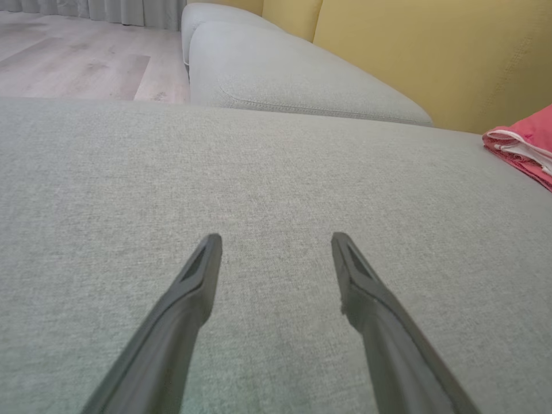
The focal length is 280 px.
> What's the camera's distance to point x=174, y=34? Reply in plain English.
The camera sees point x=174, y=34 at a depth of 290.8 cm.
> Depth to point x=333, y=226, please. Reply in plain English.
In this image, the depth of point x=333, y=226 is roughly 18.7 cm.
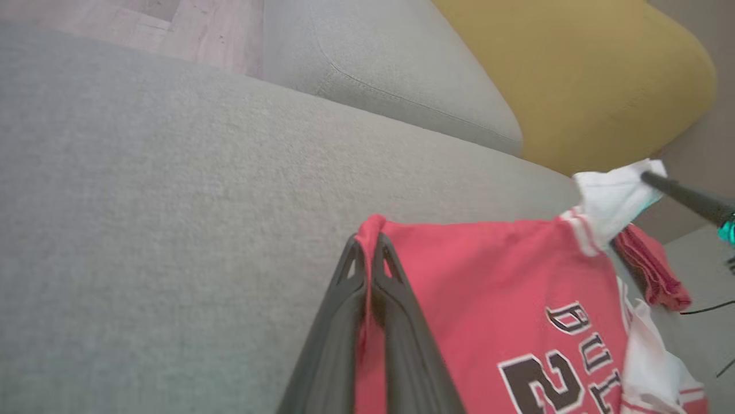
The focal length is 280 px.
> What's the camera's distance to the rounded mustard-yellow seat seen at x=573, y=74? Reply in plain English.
The camera sees the rounded mustard-yellow seat seen at x=573, y=74 at a depth of 64.1 cm.
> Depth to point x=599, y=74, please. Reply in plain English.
In this image, the depth of point x=599, y=74 is roughly 59.6 cm.
